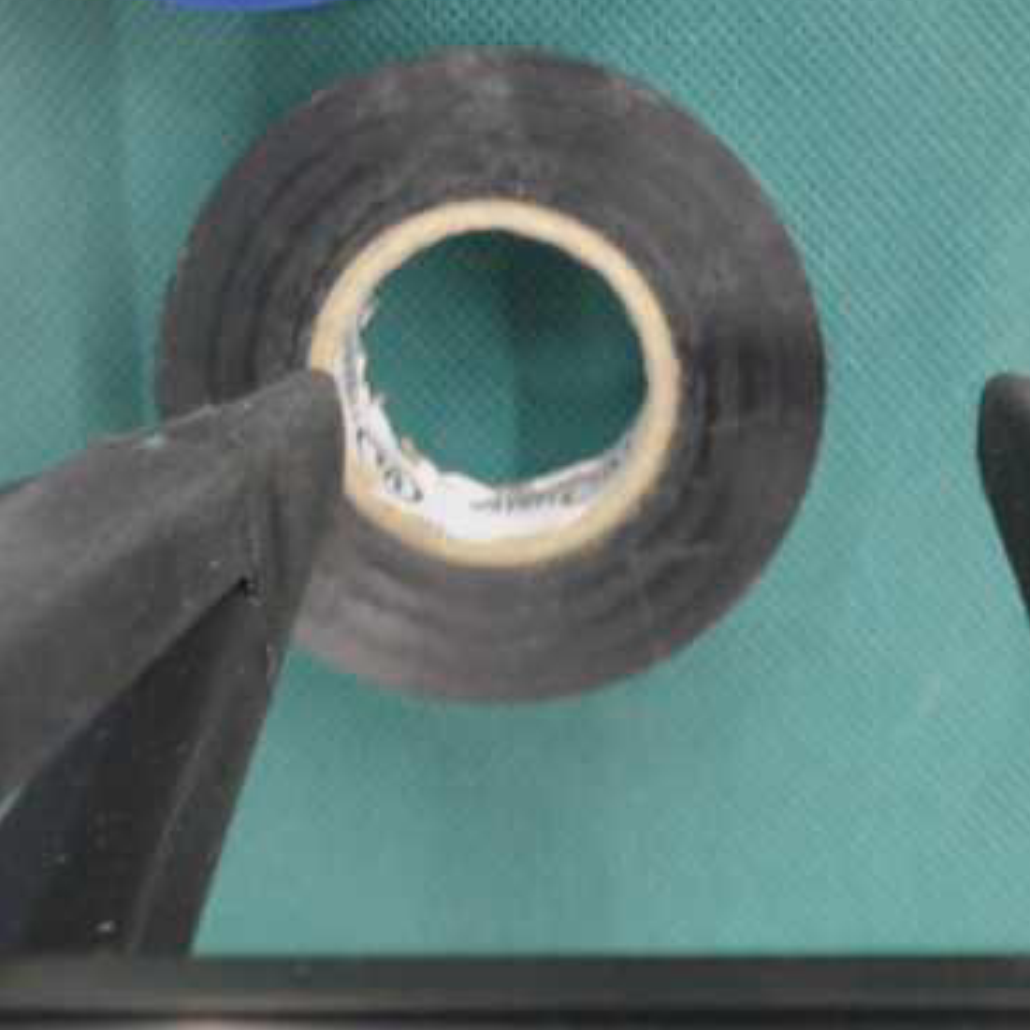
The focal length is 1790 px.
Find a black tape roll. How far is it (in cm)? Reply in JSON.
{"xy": [610, 562], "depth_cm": 18.0}
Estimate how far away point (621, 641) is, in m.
0.18
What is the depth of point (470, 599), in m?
0.18
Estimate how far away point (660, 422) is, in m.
0.18
